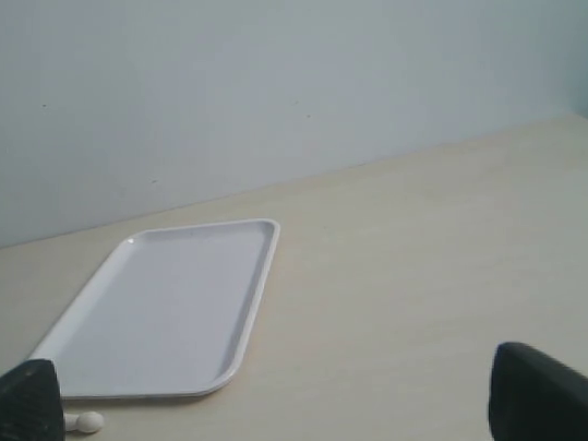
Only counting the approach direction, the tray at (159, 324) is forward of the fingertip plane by 33.1 centimetres.
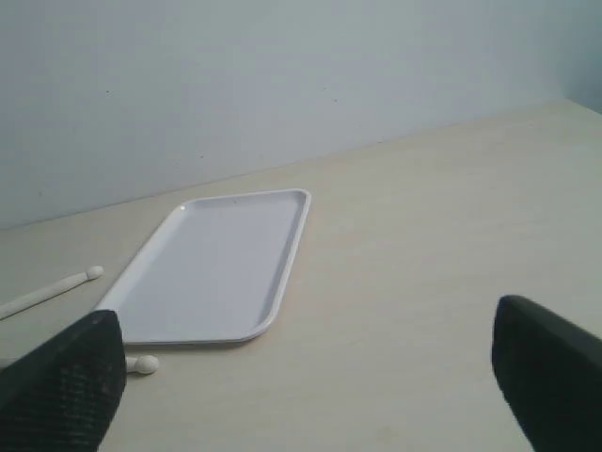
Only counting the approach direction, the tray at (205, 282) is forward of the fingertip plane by 33.0 centimetres.
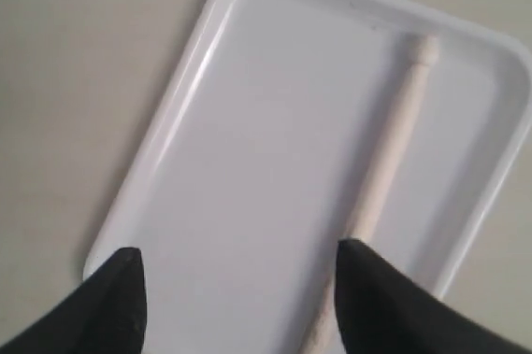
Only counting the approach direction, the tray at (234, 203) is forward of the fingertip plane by 16.0 centimetres.
